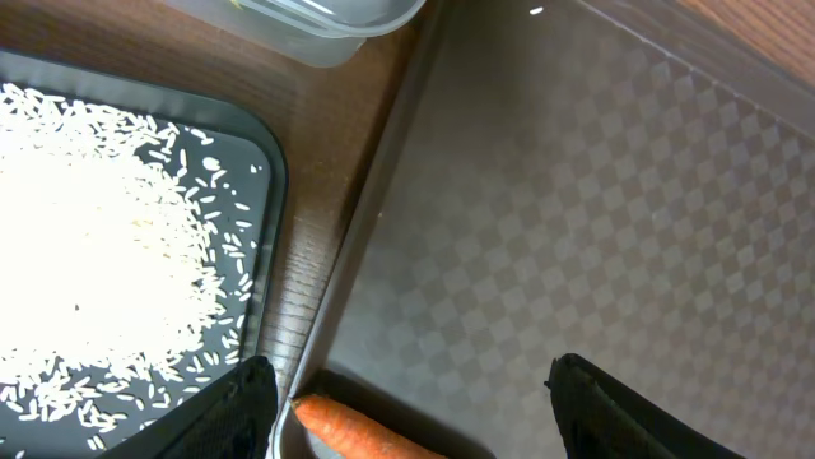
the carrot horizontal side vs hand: Left.
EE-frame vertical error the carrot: 9.2 cm down.
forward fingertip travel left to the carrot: 5.6 cm.
